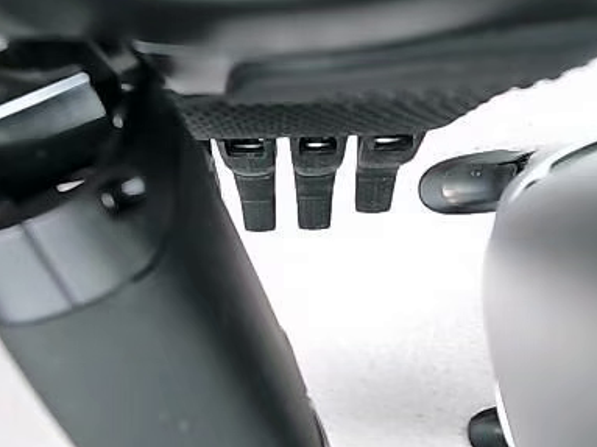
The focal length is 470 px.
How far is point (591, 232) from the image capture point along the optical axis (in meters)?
0.130

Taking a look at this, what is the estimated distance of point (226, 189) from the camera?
216 mm

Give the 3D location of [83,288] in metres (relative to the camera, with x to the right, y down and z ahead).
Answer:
(-0.026, 0.008, 0.054)

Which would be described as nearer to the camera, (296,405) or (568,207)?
(296,405)

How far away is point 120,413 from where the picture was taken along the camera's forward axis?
61mm

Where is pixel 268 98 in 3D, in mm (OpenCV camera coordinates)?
(-5, -19, 74)

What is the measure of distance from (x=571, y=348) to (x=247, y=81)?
8.6cm

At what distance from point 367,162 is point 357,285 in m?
0.474

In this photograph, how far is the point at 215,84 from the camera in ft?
0.224

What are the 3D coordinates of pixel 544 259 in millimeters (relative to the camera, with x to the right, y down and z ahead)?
(63, 10, 127)

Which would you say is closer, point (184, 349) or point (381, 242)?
point (184, 349)

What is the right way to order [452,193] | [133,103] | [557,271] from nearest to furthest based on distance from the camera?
[133,103] → [557,271] → [452,193]

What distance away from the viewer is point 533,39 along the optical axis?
6.2cm

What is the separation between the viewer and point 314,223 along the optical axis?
0.192 meters

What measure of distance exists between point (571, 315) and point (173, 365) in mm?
91

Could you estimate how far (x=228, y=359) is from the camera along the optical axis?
6.7 cm

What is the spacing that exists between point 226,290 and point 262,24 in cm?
3.4

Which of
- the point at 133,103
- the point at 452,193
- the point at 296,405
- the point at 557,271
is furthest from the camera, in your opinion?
the point at 452,193

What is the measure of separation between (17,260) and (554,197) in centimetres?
14.9

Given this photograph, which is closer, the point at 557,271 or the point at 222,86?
the point at 222,86

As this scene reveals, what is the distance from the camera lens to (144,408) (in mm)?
62

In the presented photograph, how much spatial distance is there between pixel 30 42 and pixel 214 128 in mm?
36

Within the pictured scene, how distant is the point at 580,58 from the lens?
0.216 feet
